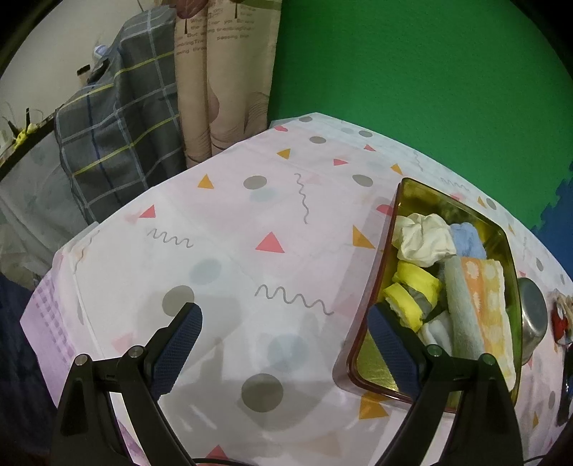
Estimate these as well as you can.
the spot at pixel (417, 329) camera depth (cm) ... 14.2
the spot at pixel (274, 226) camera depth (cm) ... 24.1
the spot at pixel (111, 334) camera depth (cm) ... 15.1
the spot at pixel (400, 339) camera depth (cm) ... 7.6
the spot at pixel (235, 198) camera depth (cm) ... 27.0
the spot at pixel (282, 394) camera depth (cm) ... 13.9
